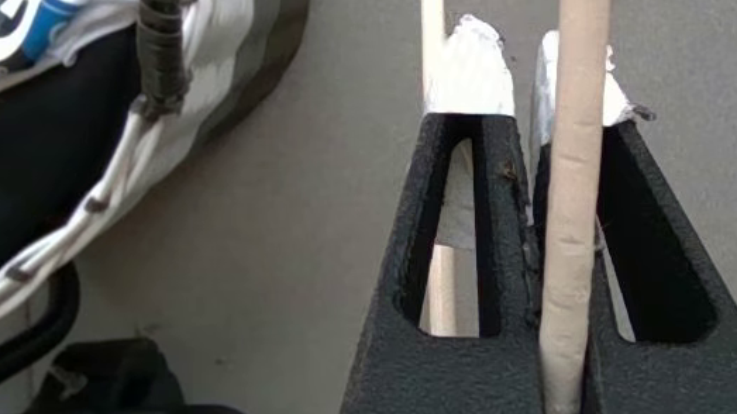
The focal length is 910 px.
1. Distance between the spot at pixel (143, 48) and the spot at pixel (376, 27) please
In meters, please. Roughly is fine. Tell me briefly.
About 0.39 metres, straight-line.
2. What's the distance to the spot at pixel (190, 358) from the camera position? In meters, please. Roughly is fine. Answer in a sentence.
It's about 0.73 metres away.
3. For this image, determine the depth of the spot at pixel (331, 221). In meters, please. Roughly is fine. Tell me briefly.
Estimated at 0.70 metres.
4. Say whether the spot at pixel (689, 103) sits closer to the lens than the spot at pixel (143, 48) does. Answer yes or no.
No
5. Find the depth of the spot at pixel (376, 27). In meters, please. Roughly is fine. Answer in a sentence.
I'd say 0.67 metres.
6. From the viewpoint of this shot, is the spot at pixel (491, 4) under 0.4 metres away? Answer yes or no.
No
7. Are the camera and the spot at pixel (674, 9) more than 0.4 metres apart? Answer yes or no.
Yes
